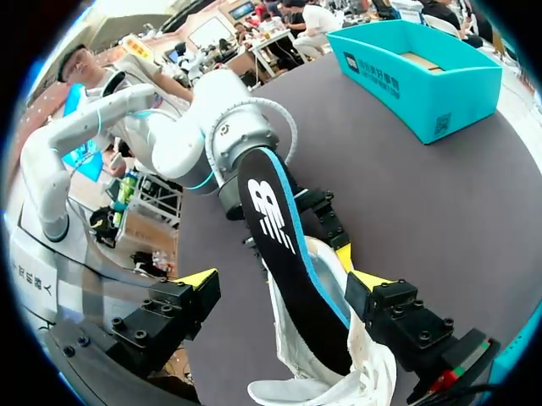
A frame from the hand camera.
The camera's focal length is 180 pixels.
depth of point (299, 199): 20cm
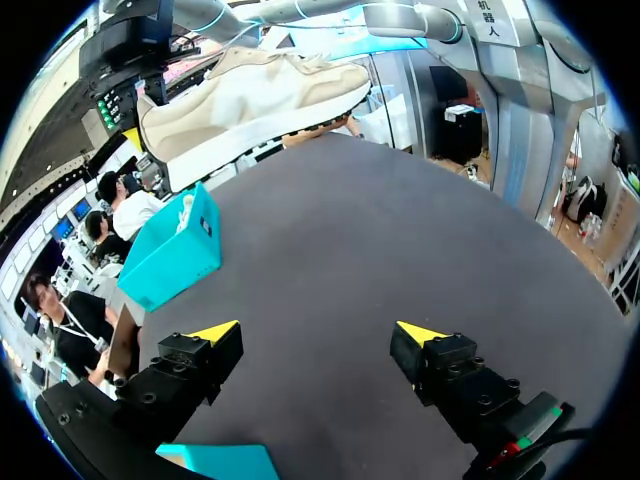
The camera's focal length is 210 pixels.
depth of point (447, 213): 38cm
